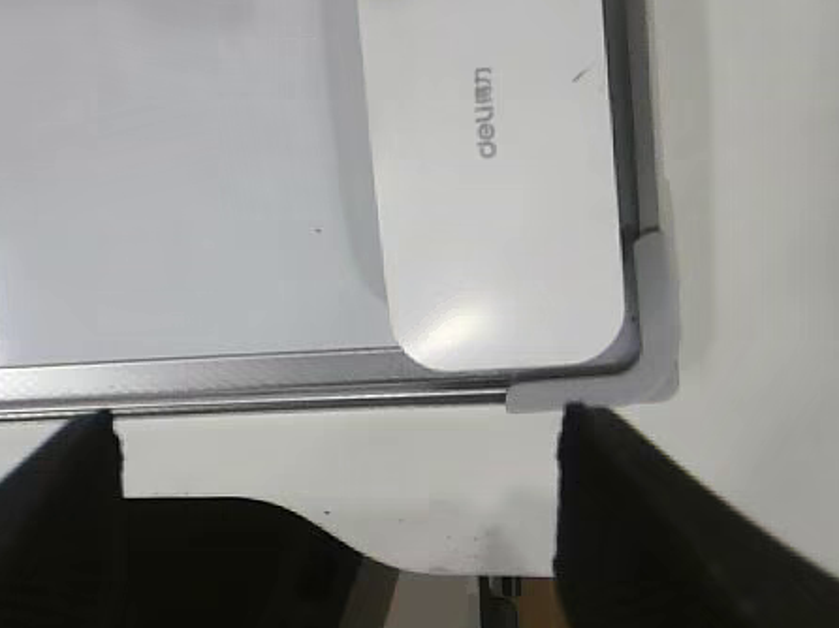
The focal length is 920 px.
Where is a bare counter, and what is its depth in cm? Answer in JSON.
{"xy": [809, 235], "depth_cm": 26.9}
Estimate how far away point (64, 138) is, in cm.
29.9
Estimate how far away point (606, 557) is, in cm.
10.1
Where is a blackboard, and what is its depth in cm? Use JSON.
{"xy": [115, 392], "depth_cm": 30.4}
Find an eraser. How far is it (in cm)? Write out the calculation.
Position in the image: (493, 113)
Edges: (370, 126), (610, 105)
Size in pixels = √((610 − 370)² + (126 − 105)²) = 241 px
Physical size ≈ 6.3 cm
Depth = focal length × physical size ÷ size in pixels = 920 × 6.3 ÷ 241 = 24.0 cm
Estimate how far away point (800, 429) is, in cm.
27.5
